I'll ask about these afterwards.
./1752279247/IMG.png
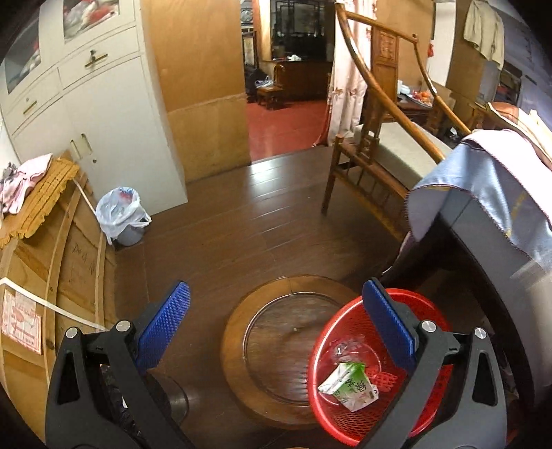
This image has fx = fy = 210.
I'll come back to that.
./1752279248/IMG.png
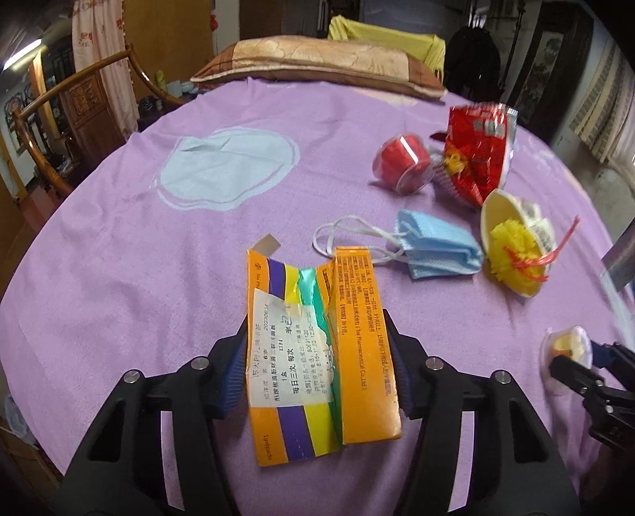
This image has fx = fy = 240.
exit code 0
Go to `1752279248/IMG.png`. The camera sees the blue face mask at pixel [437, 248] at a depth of 14.1 centimeters.
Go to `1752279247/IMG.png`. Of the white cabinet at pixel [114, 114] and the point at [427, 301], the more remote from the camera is the white cabinet at pixel [114, 114].
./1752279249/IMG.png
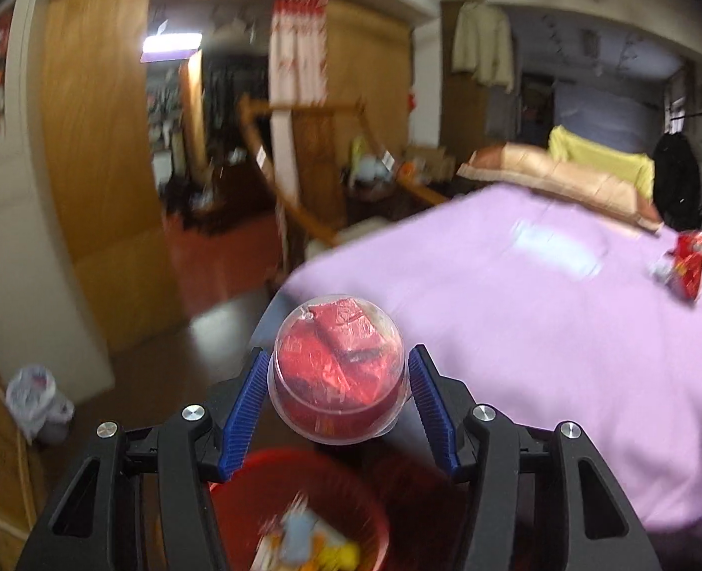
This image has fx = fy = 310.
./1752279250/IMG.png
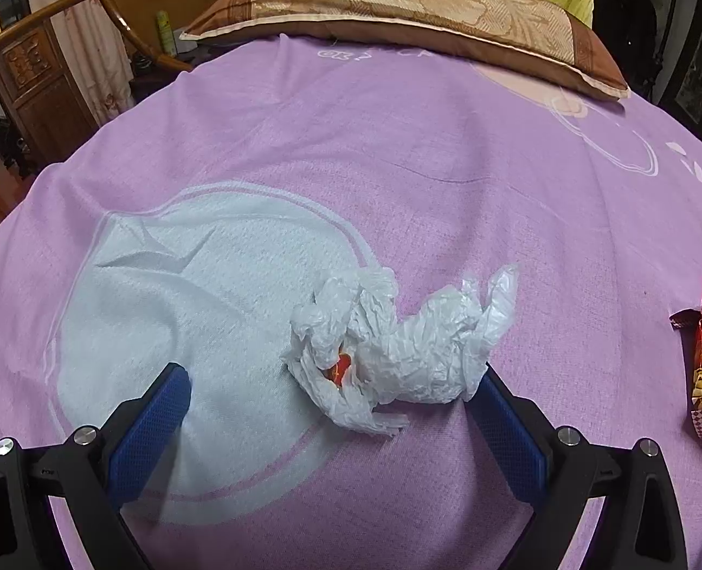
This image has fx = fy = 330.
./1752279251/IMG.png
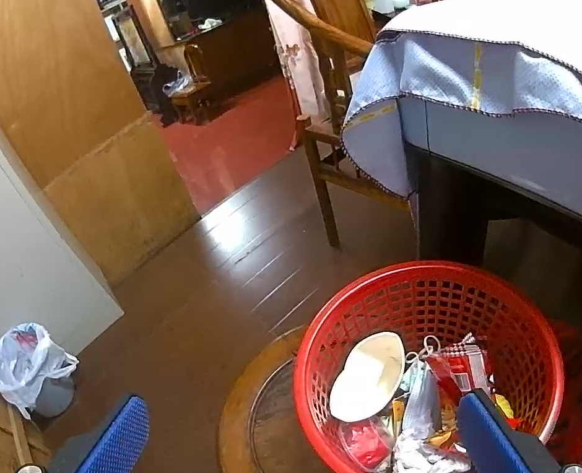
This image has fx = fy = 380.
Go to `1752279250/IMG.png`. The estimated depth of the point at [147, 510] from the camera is 7.9 centimeters.
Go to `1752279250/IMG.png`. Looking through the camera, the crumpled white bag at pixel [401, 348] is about 9.1 centimeters away.
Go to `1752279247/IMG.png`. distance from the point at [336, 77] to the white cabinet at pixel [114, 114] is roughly 149.1 centimeters
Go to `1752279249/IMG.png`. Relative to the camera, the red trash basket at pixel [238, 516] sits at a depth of 30.2 centimeters.
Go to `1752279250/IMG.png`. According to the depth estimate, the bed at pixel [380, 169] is 17.7 centimeters from the camera.
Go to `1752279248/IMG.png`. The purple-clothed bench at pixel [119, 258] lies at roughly 14.2 centimeters from the camera.
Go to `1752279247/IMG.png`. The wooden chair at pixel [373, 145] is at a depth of 63.2 centimeters.
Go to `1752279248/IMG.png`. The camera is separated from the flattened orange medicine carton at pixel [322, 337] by 11.4 centimeters.
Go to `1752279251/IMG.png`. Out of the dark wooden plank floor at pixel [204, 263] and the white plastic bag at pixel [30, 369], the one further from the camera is the dark wooden plank floor.
